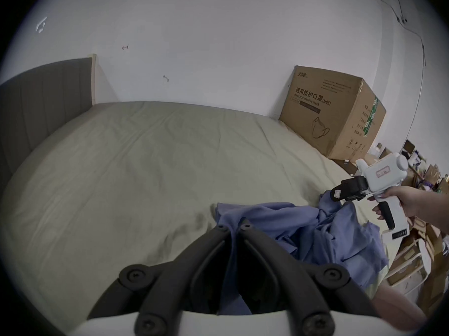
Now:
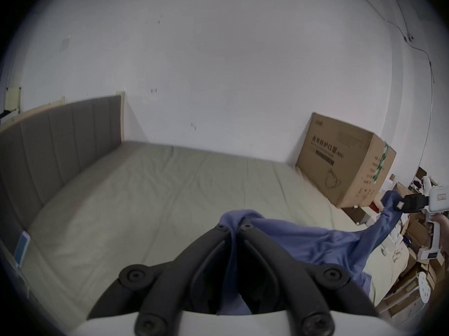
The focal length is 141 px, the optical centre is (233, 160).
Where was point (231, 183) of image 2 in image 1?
[205, 125]
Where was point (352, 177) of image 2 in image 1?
[342, 123]
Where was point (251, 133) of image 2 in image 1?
[229, 83]
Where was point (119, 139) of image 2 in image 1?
[89, 102]
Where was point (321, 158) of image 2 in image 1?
[306, 109]
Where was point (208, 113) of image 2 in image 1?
[182, 63]
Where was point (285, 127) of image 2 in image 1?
[266, 77]
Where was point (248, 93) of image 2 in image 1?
[225, 42]
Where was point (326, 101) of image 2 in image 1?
[310, 55]
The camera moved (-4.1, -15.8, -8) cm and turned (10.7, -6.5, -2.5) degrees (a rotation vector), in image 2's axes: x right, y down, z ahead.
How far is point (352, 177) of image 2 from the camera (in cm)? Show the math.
Same point in image 1: (342, 123)
Lens distortion: too large to triangulate
Estimated depth ≈ 61.8 cm
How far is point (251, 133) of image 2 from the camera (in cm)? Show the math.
Same point in image 1: (229, 83)
Lens distortion: too large to triangulate
Estimated depth ≈ 105.8 cm
